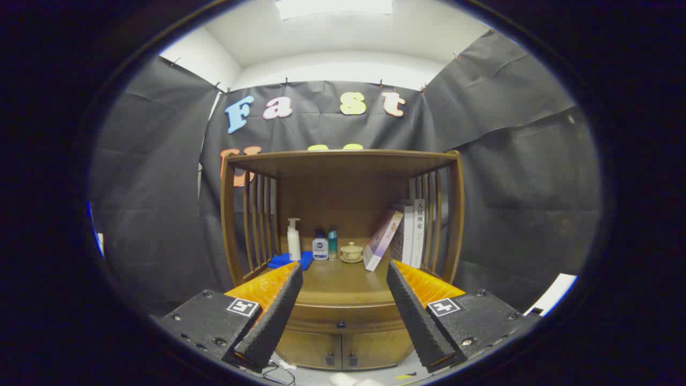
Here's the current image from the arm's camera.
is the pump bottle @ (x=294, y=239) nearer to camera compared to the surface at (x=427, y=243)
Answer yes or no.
No.
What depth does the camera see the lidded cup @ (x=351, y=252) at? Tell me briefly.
It's 61.1 cm away.
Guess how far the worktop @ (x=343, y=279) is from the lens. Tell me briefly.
Estimated at 47.8 cm.
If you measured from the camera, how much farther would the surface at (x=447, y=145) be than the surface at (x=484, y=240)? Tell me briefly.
I'd say 29.3 cm.
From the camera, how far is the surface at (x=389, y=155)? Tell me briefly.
34.5 cm.
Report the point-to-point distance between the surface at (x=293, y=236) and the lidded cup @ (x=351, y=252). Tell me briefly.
~22.8 cm
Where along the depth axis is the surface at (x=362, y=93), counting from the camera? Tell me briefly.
Somewhere near 108.1 cm.
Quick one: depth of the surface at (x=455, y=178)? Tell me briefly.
Maybe 35.3 cm.
